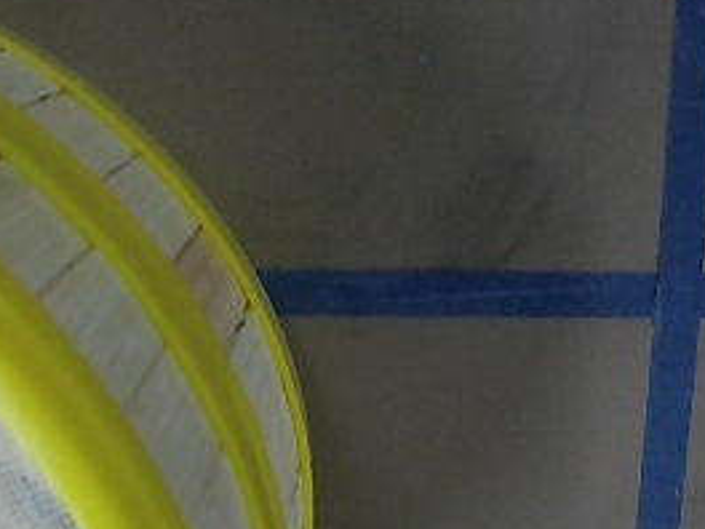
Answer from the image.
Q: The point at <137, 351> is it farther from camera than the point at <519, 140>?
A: No
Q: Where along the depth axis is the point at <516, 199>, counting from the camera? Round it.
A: Roughly 0.26 m
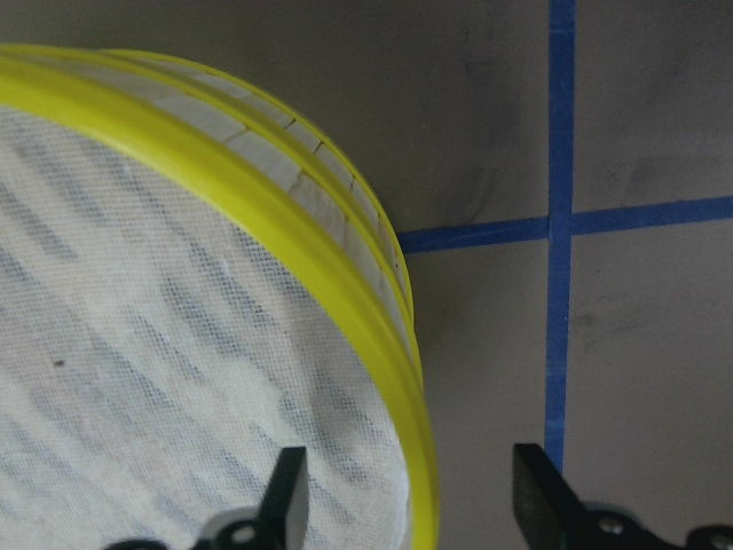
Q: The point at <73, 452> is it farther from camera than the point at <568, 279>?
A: No
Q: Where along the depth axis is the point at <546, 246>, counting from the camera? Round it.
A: Roughly 0.23 m
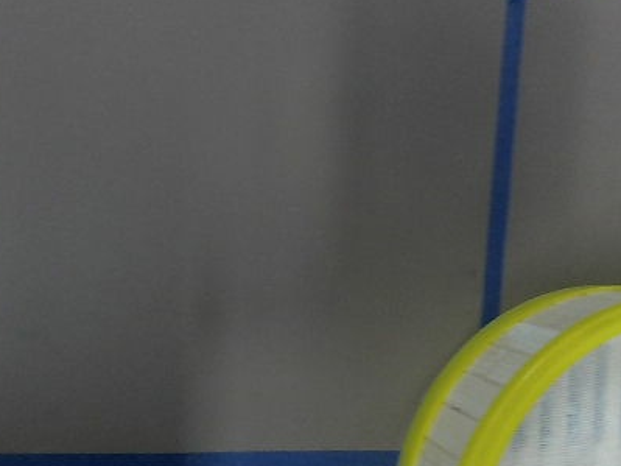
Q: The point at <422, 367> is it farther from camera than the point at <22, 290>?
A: Yes
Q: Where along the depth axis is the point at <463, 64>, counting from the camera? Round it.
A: Roughly 0.35 m
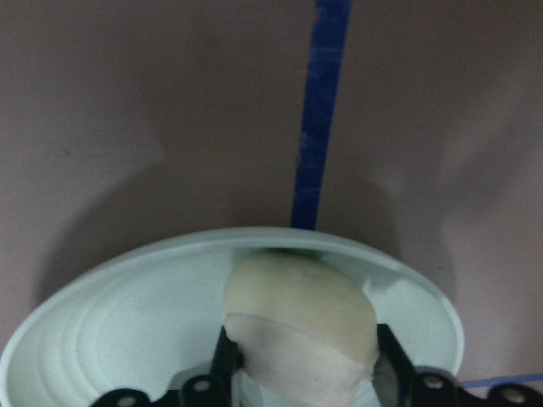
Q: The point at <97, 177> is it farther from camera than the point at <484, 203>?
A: No
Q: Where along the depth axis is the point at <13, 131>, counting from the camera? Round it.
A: Roughly 0.12 m
